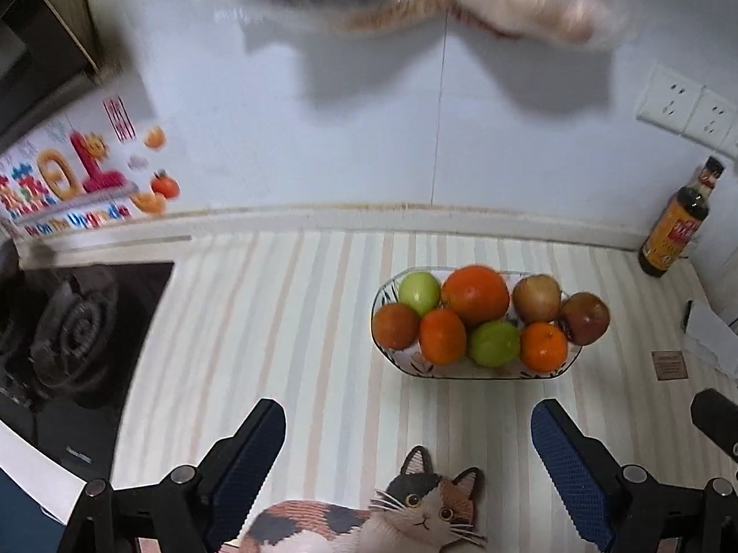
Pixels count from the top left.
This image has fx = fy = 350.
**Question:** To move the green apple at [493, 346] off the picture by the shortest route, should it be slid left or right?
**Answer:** right

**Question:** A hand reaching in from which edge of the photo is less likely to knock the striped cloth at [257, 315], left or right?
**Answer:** right

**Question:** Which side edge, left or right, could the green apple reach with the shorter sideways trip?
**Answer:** right

